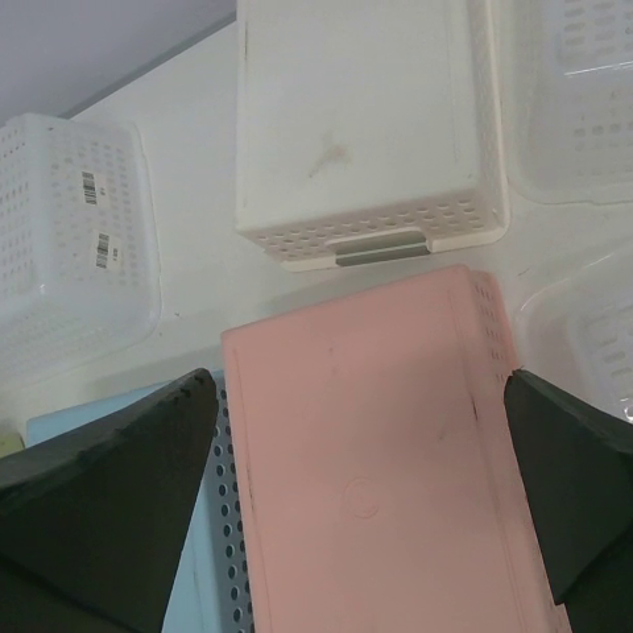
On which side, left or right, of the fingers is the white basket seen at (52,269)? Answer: left
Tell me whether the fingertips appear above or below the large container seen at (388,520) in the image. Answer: above
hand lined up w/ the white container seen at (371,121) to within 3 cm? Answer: no
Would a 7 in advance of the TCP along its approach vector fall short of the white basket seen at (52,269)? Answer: yes
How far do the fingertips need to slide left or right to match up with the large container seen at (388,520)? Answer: 1.5 cm right
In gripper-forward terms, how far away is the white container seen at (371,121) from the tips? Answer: 25.3 cm
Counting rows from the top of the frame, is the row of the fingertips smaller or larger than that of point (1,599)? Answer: smaller
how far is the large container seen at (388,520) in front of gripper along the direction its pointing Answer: 2.3 cm
